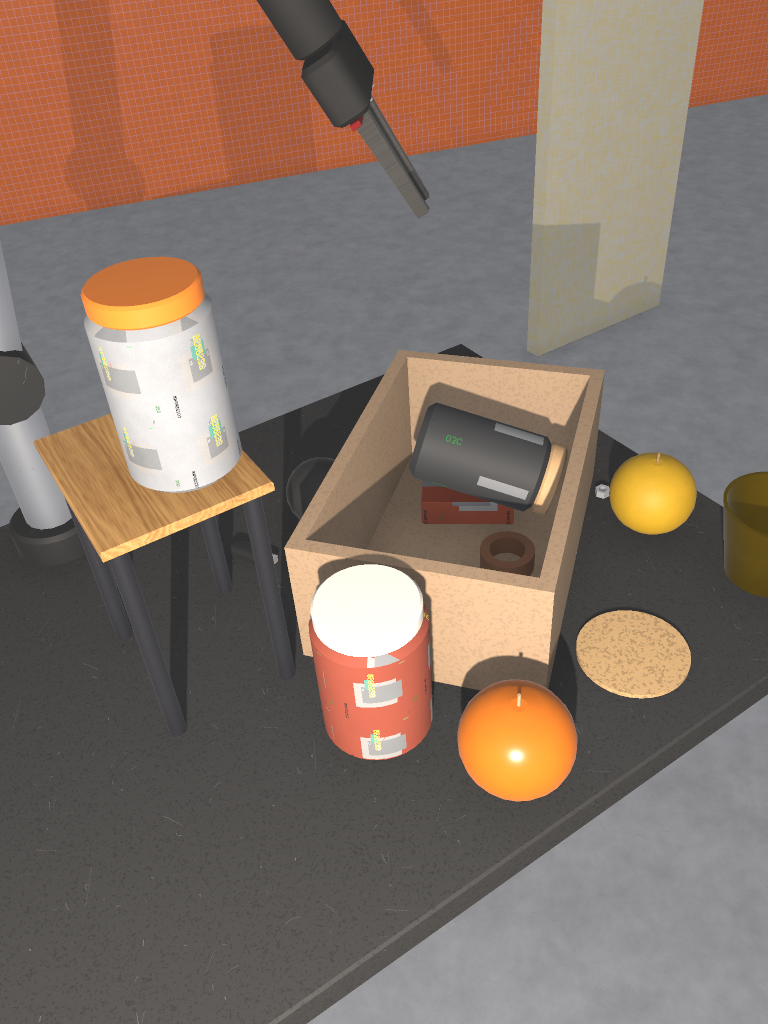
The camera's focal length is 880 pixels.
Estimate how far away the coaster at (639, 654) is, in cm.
69.5
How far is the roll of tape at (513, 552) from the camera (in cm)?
76.8
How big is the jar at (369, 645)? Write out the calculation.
Physical size ≈ 14.2 cm
Edge pixels: (365, 565), (377, 759)
Size in pixels = √((377 − 365)² + (759 − 565)²) = 194 px
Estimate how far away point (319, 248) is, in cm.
305.5
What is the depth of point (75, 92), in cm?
322.5
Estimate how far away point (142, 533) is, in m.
0.553
